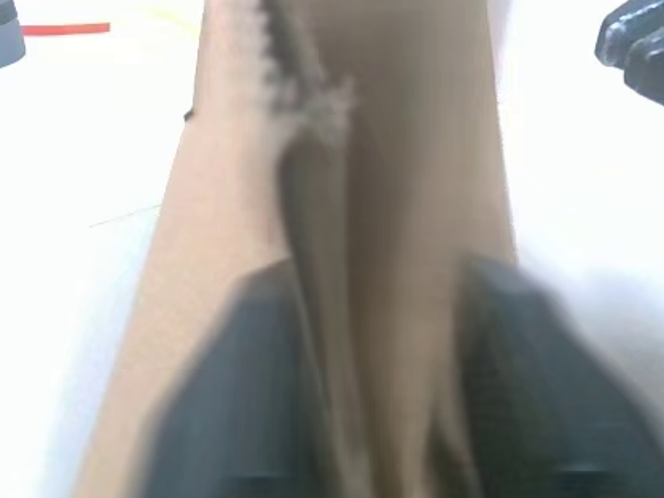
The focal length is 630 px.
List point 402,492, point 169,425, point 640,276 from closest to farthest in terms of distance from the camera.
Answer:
1. point 169,425
2. point 402,492
3. point 640,276

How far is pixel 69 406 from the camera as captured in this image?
16.9 centimetres

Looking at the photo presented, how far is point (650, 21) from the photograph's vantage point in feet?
0.317

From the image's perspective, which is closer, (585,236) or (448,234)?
(448,234)

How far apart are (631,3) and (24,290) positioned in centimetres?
19.5

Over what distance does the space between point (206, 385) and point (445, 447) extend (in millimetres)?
36

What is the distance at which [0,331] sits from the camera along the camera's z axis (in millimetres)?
193

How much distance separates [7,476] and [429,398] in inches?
4.65

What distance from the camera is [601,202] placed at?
0.261 meters

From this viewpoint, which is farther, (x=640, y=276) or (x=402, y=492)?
(x=640, y=276)

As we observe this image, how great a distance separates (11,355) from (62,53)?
0.916ft

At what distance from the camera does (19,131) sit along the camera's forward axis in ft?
1.009

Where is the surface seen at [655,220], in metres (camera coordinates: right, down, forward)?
(0.129, -0.012, 0.250)

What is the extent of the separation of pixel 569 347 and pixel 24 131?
1.004 ft

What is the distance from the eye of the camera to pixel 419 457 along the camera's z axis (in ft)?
0.287

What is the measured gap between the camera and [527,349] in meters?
0.070

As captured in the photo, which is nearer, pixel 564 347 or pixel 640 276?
pixel 564 347

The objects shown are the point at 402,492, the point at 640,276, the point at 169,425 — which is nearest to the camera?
the point at 169,425

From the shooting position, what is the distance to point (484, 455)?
7.5cm

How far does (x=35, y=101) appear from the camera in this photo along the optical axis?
34.0cm

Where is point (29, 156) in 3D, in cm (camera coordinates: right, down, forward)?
(-14.0, -4.3, 28.6)

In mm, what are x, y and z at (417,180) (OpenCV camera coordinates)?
(13, -11, 98)
